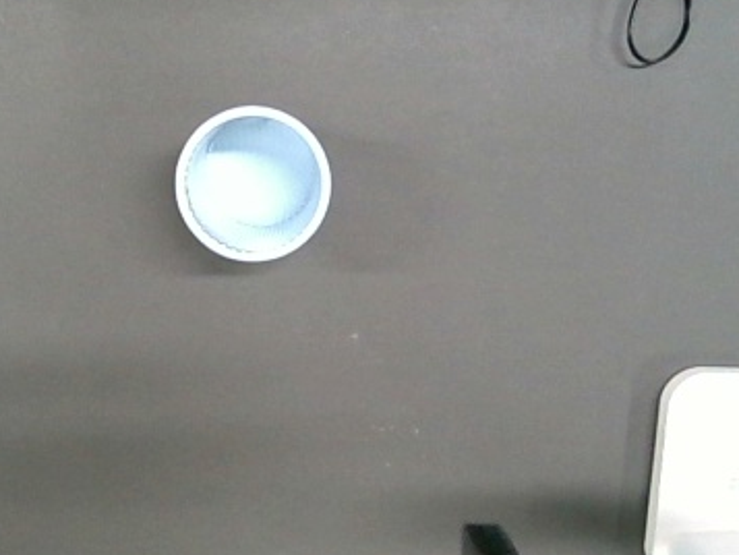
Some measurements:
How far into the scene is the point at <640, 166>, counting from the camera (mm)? 588 millimetres
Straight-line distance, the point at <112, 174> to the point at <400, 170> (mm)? 203 millimetres
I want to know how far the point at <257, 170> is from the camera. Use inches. 21.8 inches
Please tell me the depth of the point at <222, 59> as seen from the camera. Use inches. 21.3 inches
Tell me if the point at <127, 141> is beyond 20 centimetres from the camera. yes
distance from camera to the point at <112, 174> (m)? 0.547 metres
